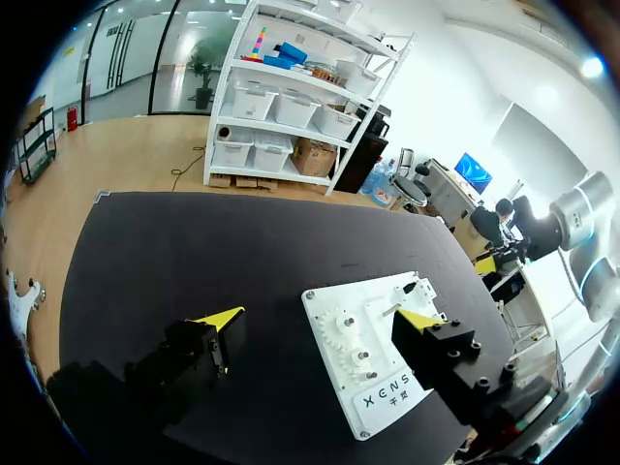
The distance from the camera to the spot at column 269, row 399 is 18 cm.
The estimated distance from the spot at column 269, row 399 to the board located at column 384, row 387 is 17 cm.
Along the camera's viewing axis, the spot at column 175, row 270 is 23 cm out.
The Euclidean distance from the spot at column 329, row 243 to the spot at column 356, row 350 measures 21 cm.
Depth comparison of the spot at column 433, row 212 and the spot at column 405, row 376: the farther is the spot at column 433, row 212.
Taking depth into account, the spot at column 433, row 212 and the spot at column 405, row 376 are 299 cm apart.
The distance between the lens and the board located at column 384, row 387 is 23 cm.
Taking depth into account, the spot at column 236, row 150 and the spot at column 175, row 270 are 124 cm apart.
